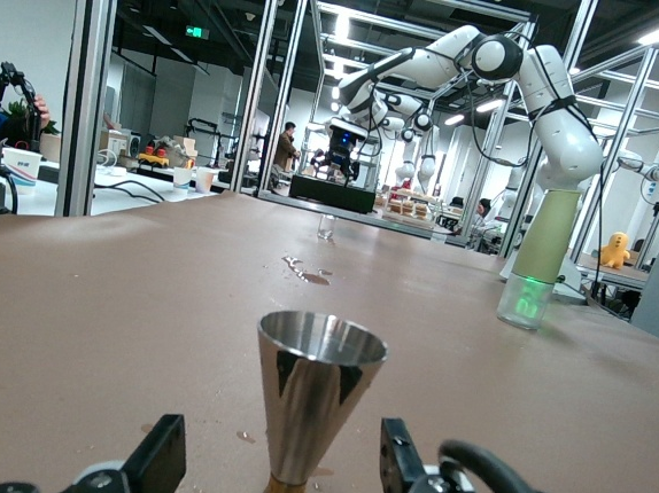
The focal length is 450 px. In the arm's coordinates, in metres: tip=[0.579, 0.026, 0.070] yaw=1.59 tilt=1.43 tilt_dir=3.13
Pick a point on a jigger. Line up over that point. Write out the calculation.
Jigger: at (318, 396)
Going straight down, the gripper lands at: (277, 469)
Error right in the image ≈ 0.008 m
Error up in the image ≈ -0.014 m (as if seen from straight overhead; perspective puts the point's pixel above the landing spot)
Image right, in the arm's axes = (cos(yaw), sin(yaw)) = (cos(1.59), sin(1.59)) = (-0.019, 1.000)
Image up, in the arm's axes = (-sin(yaw), cos(yaw)) = (-1.000, -0.019)
Move = error right × image right + error up × image up = 0.008 × (-0.019, 1.000) + (-0.014) × (-1.000, -0.019) = (0.014, 0.008) m
New position = tip + move = (0.579, 0.026) + (0.014, 0.008) = (0.593, 0.034) m
Distance to move = √(0.014² + 0.008²) = 0.016 m
Lined up to begin with (within 0.02 m)? 0.016 < 0.02, so yes
